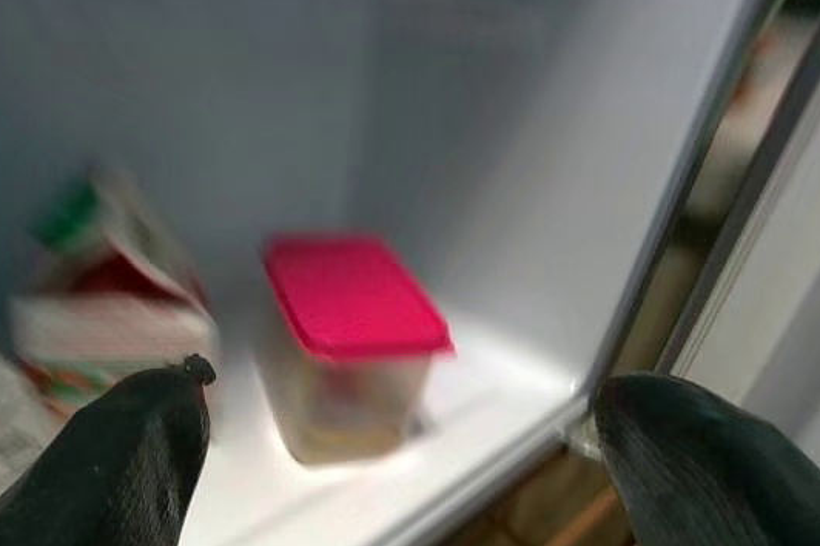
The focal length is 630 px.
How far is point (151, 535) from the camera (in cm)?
7.5
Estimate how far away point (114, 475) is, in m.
0.065
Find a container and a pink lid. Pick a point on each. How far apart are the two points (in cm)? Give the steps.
Container: at (355, 333), depth ≈ 24.0 cm
Pink lid: at (352, 303), depth ≈ 25.8 cm
Offset in the image plane ≈ 1.3 cm
Depth offset = 25.8 − 24.0 = 1.8 cm
Straight-line distance = √(offset in the image plane² + depth offset²) = √(1.3² + 1.8²) = 2.2 cm
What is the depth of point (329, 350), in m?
0.233
